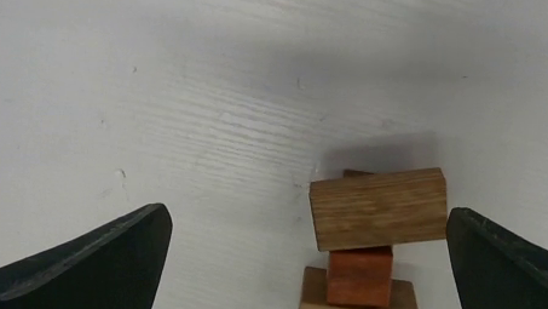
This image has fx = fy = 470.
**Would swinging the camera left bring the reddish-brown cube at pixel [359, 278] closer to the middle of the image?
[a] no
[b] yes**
a

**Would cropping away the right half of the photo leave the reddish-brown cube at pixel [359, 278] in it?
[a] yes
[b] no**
b

